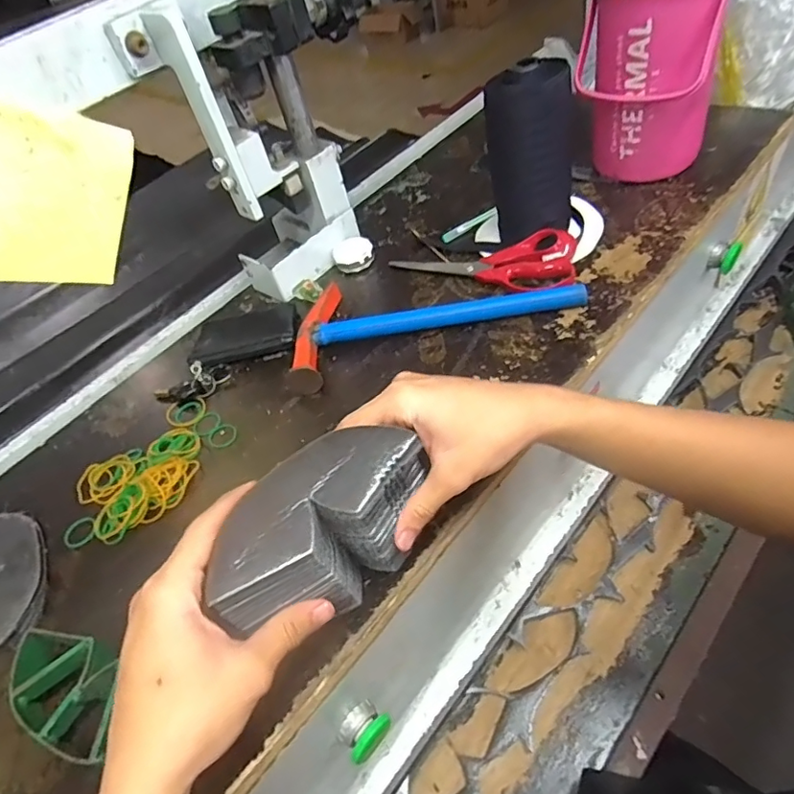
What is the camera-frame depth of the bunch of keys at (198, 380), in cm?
55.0
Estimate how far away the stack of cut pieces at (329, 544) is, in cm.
33.7
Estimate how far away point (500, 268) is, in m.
0.560
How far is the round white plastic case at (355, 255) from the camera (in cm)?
62.7
